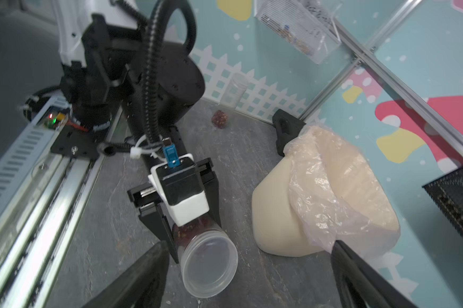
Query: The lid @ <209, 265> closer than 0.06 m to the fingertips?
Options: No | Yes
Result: No
